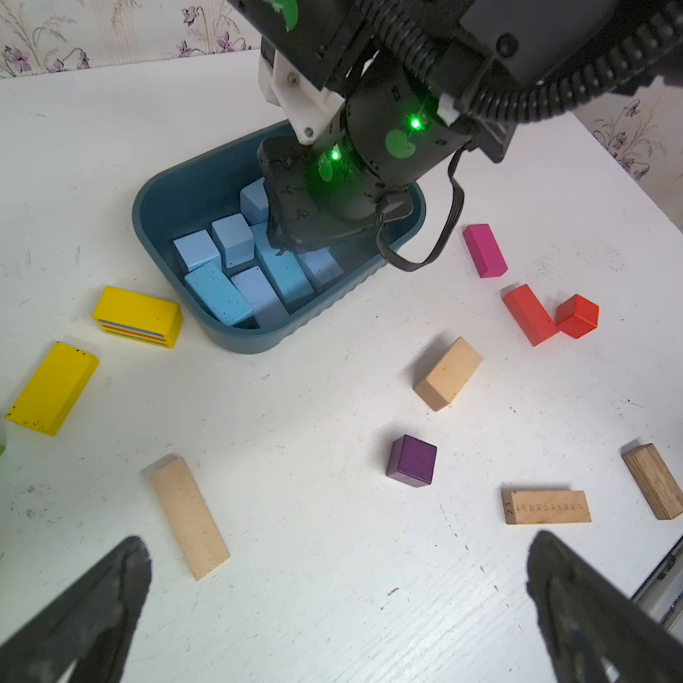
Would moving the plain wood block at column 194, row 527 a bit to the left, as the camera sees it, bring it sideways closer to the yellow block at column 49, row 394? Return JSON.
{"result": "yes"}

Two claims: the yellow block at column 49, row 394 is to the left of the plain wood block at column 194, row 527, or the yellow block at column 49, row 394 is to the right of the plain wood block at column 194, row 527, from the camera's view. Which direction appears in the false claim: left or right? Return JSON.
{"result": "right"}

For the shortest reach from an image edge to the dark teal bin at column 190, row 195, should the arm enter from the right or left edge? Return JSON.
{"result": "left"}

